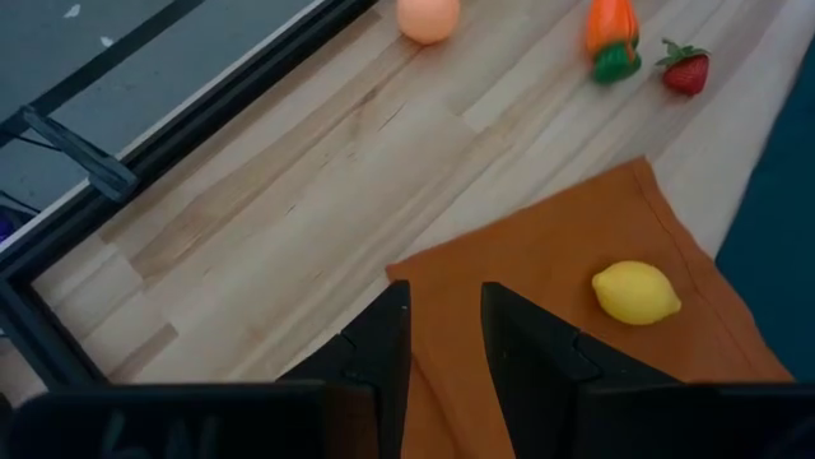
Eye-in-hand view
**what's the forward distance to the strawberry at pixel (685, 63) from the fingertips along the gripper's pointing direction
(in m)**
Approx. 0.270 m.

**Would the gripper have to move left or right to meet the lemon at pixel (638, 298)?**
Right.

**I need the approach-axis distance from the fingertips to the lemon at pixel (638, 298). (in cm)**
Approx. 14.7 cm.

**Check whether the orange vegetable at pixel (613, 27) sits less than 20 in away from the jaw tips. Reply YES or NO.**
YES.

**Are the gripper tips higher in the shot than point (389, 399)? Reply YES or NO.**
YES.

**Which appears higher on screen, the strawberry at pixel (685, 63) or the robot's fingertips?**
The strawberry at pixel (685, 63).

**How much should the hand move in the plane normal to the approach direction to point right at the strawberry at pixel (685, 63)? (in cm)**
21.7 cm right / 7.3 cm up.

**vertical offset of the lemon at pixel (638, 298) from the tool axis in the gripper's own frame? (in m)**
0.079 m down.

